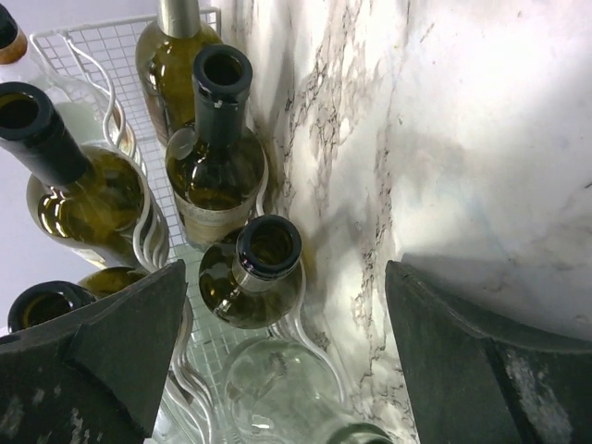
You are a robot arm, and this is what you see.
**Is the claim 'the wine bottle at column 250, row 272 is nearer the camera than the white label at column 206, row 226' false?**
No

**If this photo were converted to a disparity image with closer points shown lighter, which would be darker, the white label at column 206, row 226 or the wine bottle at column 250, row 272?**
The white label

